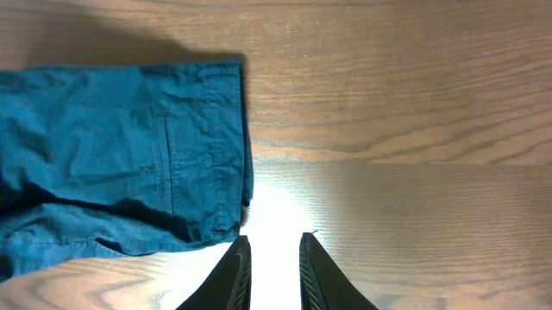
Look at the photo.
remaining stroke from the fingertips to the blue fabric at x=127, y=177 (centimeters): 25.1
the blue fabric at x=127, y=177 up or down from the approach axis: down
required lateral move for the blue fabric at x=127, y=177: left
